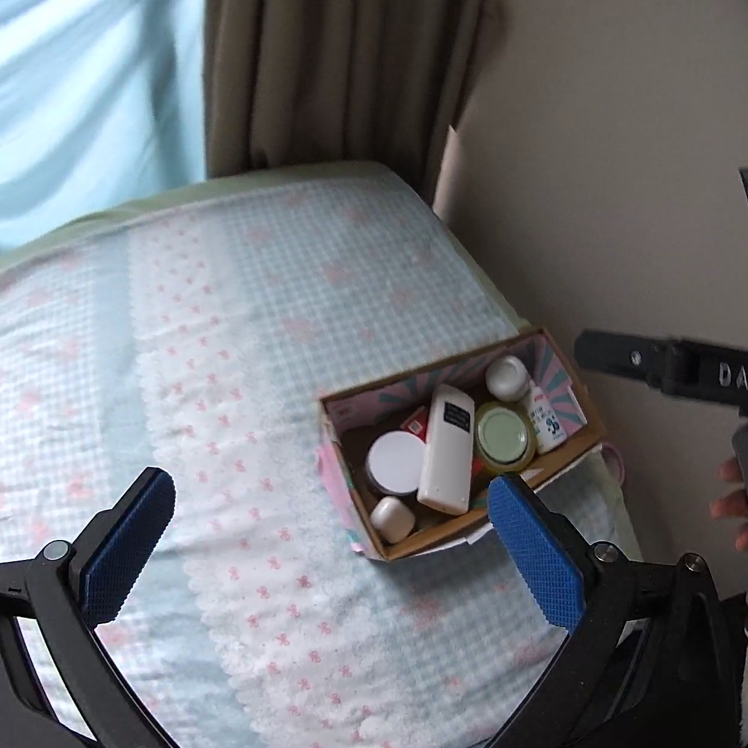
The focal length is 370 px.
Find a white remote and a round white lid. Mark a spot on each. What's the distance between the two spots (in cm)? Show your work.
White remote: pixel (448, 456), depth ≈ 37.3 cm
Round white lid: pixel (395, 462), depth ≈ 38.5 cm
Offset across the image ≈ 5.6 cm
Depth offset = 38.5 - 37.3 = 1.2 cm
Straight-line distance = sqrt(offset across the image^2 + depth offset^2) = sqrt(5.6^2 + 1.2^2) = 5.7 cm
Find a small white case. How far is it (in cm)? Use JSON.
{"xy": [390, 517], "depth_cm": 36.8}
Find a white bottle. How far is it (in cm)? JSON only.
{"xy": [545, 420], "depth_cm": 42.6}
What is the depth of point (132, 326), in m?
0.50
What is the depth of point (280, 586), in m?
0.36
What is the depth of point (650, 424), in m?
0.48
